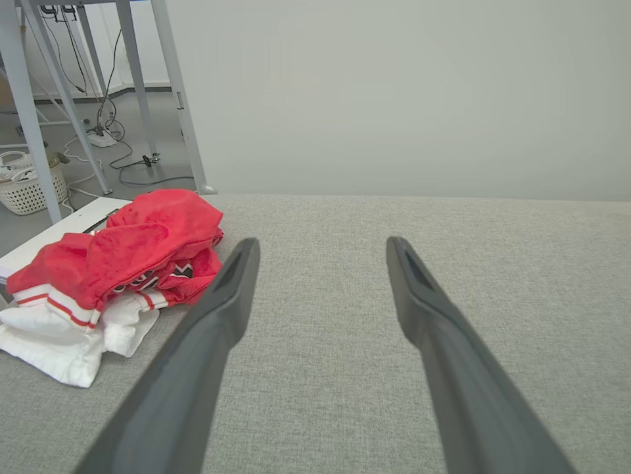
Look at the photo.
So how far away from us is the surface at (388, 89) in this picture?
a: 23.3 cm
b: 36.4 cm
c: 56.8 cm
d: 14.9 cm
c
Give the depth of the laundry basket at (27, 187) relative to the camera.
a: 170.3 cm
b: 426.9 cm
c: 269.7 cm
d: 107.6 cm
d
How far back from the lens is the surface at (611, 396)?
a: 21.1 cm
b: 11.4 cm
a
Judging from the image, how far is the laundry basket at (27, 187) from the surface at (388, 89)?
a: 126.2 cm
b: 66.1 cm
a
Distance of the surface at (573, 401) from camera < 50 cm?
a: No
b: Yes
b
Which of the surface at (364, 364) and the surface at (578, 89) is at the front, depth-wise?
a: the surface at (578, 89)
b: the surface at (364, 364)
b
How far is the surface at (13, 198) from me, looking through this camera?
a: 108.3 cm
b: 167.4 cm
a
